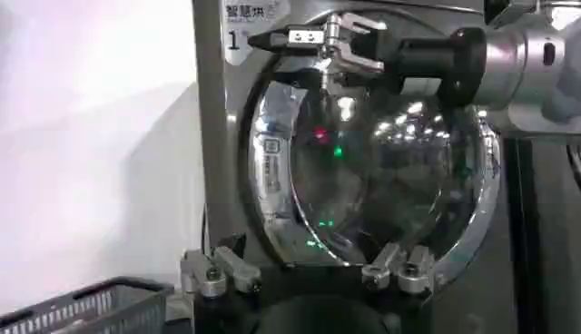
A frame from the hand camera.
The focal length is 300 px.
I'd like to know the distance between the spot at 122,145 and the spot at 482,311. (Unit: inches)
55.2 inches.
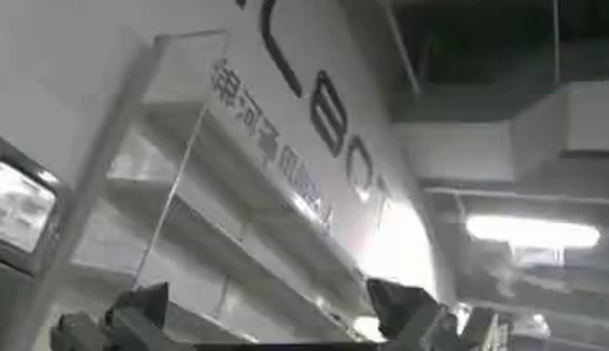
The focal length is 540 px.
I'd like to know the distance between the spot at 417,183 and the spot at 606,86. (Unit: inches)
82.9 inches.
